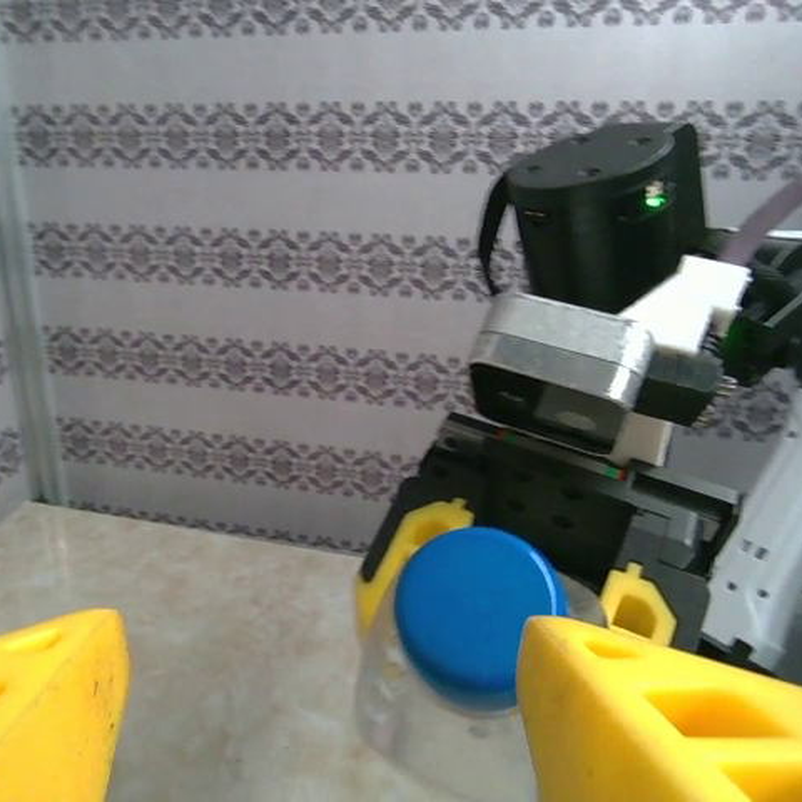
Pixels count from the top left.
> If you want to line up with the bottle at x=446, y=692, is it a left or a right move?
right
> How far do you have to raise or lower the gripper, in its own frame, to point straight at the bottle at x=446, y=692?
down: 22 millimeters
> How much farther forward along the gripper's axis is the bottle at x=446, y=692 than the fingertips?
11 millimeters
